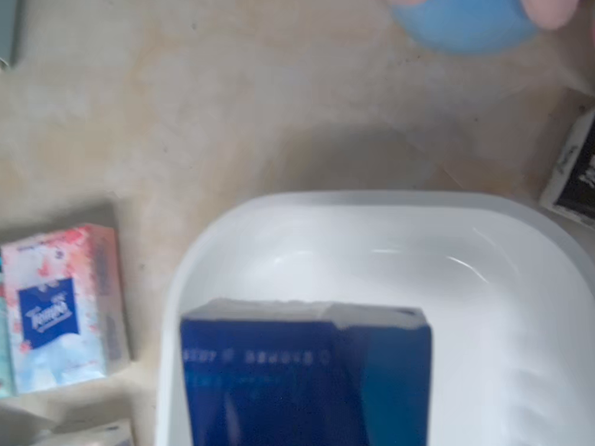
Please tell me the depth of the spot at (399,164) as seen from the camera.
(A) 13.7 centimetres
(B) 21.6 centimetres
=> (B)
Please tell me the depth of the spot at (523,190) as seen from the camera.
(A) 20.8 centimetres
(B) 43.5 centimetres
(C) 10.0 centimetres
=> (A)
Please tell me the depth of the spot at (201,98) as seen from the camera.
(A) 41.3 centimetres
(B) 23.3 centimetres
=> (B)
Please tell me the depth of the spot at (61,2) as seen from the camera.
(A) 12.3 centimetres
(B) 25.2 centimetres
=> (B)
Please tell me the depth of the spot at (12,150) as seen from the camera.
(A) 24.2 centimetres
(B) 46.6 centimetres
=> (A)
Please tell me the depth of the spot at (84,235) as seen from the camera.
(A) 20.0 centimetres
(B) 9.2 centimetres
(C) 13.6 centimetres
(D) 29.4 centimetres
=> (A)
